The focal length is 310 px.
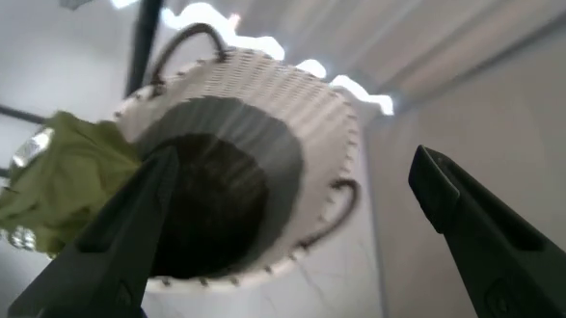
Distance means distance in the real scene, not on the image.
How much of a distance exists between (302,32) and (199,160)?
583mm

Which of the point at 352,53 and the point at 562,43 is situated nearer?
the point at 562,43

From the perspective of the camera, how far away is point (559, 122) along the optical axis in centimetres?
81.3

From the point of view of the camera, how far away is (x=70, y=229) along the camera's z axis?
326mm

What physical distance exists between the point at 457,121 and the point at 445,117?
52 millimetres

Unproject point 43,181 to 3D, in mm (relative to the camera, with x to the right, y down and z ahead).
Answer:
(-230, 22, 288)

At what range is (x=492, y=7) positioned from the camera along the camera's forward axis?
0.969 m

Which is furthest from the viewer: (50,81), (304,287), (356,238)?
(356,238)

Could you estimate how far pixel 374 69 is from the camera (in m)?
1.232

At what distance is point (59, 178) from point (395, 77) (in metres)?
1.233

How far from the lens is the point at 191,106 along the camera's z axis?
619mm

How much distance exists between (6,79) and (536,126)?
4.433 ft

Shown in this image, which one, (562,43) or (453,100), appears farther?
(453,100)

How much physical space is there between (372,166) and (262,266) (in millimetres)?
938

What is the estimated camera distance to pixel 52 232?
30.6 centimetres

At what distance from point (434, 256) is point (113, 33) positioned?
3.848ft

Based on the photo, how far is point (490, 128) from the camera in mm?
953

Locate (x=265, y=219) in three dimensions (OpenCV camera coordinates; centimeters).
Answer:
(-4.2, 14.2, 73.7)

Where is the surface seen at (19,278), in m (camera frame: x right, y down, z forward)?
(-0.538, 0.246, 0.608)

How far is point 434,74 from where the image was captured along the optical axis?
124.0 cm

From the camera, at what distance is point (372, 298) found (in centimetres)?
104.0

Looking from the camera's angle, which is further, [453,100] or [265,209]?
[453,100]

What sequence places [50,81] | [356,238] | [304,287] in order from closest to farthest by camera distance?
[50,81], [304,287], [356,238]
